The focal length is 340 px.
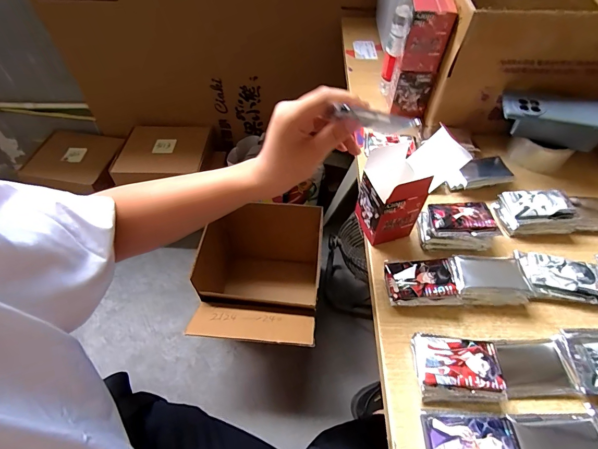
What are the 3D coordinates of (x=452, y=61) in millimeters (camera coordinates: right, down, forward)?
(247, -260, 541)

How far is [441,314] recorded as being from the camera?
44.3 cm

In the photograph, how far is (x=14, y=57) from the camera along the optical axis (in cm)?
100.4

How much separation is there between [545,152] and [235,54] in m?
0.859

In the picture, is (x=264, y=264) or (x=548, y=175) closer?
(x=548, y=175)

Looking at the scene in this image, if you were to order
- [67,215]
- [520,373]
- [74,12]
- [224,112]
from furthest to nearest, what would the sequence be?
[224,112] → [74,12] → [520,373] → [67,215]

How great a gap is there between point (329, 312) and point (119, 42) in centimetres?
104.7

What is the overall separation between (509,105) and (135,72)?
1.021 m

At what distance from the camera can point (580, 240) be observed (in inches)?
20.00

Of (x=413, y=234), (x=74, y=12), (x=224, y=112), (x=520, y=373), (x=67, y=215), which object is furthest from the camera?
(x=224, y=112)

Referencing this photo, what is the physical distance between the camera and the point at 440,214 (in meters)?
0.494

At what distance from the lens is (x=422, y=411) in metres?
0.372

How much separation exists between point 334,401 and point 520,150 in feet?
2.698

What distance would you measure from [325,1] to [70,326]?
97.4 centimetres

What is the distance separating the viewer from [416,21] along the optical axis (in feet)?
1.711

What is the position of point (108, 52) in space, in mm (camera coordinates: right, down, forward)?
(-553, -499, 970)

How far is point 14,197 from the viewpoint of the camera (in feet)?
1.035

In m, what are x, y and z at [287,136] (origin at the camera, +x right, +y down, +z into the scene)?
(-0.012, -0.092, 0.349)

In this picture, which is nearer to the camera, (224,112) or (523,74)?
(523,74)

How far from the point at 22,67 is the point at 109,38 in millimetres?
349

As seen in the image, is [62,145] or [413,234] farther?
[62,145]

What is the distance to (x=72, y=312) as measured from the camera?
0.327 meters

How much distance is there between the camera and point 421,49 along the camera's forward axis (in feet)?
1.820
